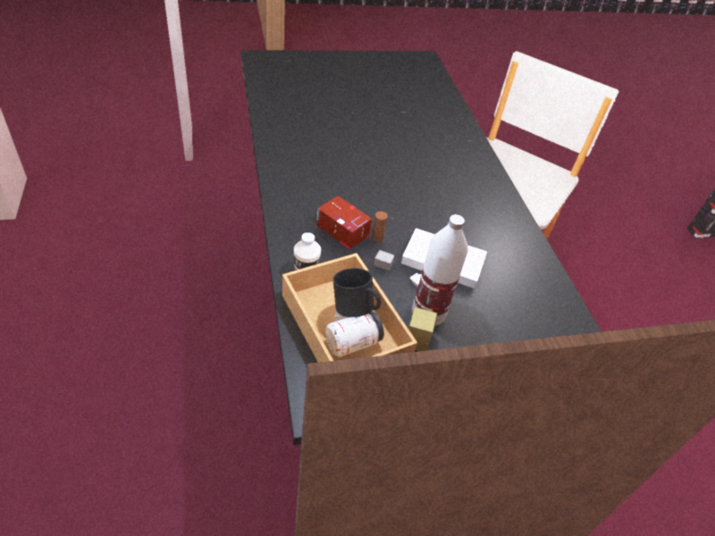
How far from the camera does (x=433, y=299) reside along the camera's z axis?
54.15 inches

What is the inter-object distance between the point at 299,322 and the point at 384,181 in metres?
0.629

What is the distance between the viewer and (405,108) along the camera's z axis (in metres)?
2.131

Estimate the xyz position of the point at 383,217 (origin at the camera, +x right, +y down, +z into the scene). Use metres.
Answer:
(0.071, -0.135, 1.575)

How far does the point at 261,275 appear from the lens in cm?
249.4

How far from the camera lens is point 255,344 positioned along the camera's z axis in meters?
2.248

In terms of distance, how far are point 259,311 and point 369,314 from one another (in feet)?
3.575

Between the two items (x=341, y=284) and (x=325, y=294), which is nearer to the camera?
(x=341, y=284)

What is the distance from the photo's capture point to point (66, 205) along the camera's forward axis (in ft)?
8.730

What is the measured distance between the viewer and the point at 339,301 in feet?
4.379

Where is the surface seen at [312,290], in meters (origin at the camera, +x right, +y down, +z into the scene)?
(-0.113, 0.057, 1.479)

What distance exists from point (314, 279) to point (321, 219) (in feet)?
0.730

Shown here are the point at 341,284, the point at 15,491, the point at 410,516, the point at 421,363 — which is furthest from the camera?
the point at 15,491

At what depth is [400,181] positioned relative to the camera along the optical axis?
72.04 inches

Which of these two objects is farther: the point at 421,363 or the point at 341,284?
the point at 341,284

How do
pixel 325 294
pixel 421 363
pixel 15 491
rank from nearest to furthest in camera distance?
pixel 421 363, pixel 325 294, pixel 15 491

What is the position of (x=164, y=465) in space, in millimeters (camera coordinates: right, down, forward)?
(-618, 635, 1888)

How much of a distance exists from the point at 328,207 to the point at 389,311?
0.382 metres

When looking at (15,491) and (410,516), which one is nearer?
(410,516)

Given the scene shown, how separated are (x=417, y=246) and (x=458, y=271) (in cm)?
29.3

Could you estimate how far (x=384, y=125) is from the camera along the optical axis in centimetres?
204.0

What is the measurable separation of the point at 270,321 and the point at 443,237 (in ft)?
3.999

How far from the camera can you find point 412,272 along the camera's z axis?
1565mm
